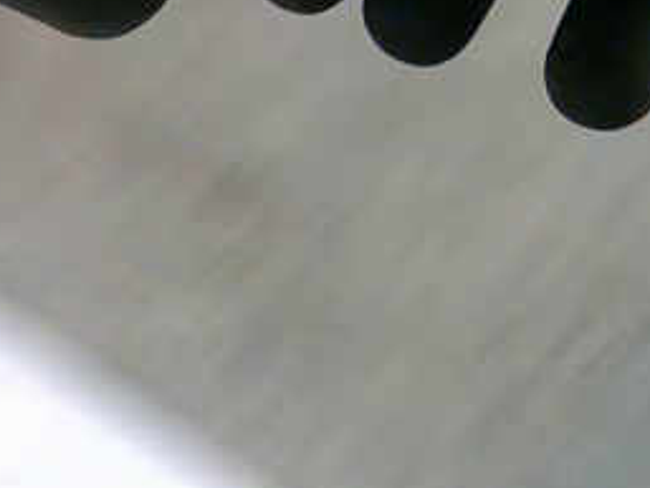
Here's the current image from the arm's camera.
What depth does the camera see the surface at (196,104) at? No need to be exact.
0.61 metres
How far apart are the surface at (196,104) and the surface at (370,304) in real space, point to point? No need to be exact.
0.17 metres
how far away is the surface at (49,448) from the camera in this shot
No need to be exact.
0.57 metres
From where this photo was taken, how far away is the surface at (193,206)? No need to be exact.
0.63 metres
